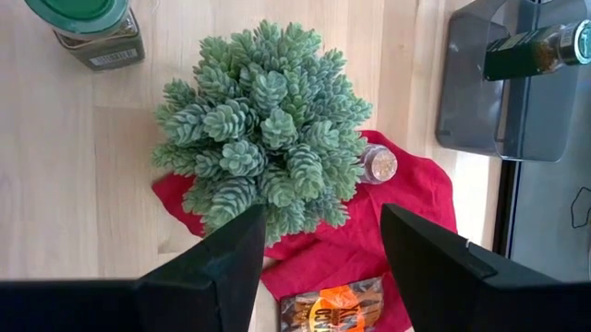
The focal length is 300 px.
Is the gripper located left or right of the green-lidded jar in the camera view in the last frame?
Left.

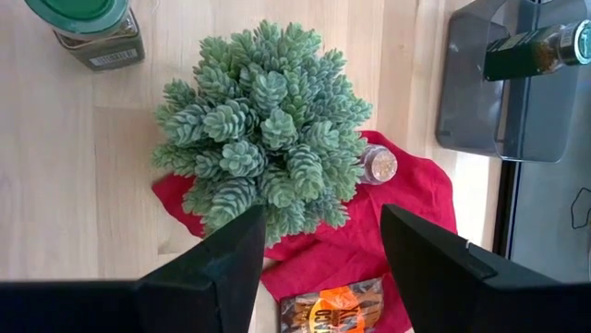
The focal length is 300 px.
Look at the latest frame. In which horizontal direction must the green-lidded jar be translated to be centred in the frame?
Left.

